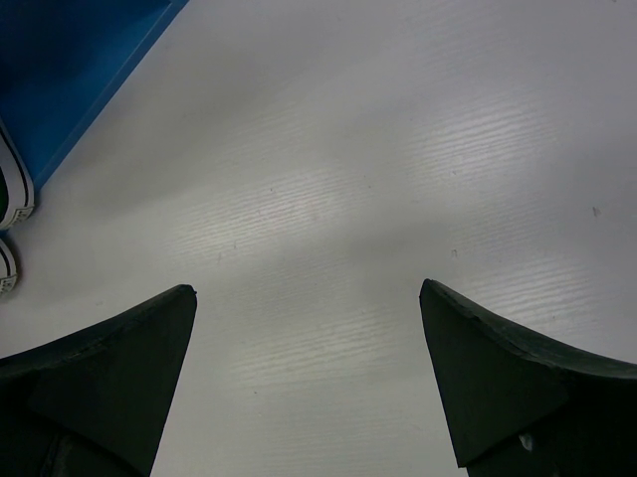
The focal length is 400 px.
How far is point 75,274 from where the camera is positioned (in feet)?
1.143

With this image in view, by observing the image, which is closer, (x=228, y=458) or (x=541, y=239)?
(x=541, y=239)

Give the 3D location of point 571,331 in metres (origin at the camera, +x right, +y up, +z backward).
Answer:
(0.168, -0.060, -0.260)

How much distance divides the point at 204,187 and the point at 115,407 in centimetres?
23.7

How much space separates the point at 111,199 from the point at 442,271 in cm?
27.3

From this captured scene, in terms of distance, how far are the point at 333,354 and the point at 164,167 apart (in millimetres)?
200

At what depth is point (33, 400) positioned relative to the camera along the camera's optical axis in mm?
66

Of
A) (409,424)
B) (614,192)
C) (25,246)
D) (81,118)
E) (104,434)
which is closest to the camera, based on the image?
(104,434)

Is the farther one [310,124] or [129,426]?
[310,124]

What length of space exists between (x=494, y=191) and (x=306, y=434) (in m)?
0.234

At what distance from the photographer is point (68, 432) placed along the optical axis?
75 millimetres

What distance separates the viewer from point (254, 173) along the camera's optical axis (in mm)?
299

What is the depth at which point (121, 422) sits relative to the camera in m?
0.094

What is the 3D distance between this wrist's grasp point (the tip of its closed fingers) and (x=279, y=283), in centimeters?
15.8

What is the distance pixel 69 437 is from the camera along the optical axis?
0.075 m

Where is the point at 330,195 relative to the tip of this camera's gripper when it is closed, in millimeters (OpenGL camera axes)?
(13, 53, -138)

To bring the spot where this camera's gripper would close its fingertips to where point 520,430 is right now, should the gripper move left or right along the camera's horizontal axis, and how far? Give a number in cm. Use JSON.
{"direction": "right", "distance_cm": 4.4}

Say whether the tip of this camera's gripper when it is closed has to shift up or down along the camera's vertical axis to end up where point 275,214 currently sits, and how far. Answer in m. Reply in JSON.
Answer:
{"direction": "up", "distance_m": 0.040}

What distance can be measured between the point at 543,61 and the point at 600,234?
0.382ft

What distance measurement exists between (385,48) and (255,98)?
0.100 meters

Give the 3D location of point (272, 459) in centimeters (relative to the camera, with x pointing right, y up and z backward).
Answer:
(-4.0, -18.2, -32.4)

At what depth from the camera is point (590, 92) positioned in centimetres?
24.3

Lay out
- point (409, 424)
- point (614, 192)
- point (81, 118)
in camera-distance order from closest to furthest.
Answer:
point (614, 192) → point (409, 424) → point (81, 118)

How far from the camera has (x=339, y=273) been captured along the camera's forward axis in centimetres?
29.3

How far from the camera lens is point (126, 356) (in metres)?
0.097

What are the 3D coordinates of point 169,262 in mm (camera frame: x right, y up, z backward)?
(-125, -18, -325)

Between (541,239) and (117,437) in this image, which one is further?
(541,239)
